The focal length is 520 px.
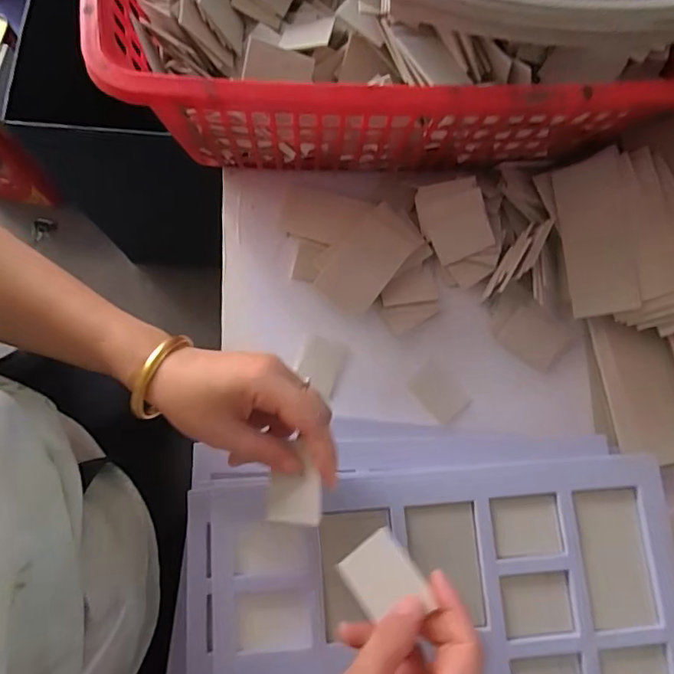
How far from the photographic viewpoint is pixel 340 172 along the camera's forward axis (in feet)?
1.682

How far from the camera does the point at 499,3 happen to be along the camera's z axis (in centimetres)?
34.7

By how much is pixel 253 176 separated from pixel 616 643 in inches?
19.47

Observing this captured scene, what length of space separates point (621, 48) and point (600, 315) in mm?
211

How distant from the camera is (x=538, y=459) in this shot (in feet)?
1.343

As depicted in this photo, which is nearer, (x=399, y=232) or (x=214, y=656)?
(x=214, y=656)

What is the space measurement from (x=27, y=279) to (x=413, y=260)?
0.313 metres

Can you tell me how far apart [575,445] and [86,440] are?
0.391 metres

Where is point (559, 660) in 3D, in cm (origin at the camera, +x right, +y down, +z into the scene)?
(16.1, 23.4, 37.4)

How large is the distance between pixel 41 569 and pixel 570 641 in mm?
364

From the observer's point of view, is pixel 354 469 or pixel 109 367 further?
pixel 354 469

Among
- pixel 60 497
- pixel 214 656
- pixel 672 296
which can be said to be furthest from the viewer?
pixel 672 296

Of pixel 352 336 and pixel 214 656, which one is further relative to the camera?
pixel 352 336

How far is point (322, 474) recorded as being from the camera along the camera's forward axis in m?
0.324

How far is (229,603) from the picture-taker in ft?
1.230

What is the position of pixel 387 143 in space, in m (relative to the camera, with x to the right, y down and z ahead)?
(0.044, -0.167, 0.447)

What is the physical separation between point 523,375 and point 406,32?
11.94 inches

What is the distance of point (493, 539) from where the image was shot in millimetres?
394

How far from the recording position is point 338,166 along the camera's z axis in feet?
1.629

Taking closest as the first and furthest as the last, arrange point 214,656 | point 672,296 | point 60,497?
point 60,497 < point 214,656 < point 672,296

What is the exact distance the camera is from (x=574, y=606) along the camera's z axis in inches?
15.13

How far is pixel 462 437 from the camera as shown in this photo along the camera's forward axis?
439mm

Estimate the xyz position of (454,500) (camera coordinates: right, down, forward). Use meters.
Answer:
(0.090, 0.125, 0.395)
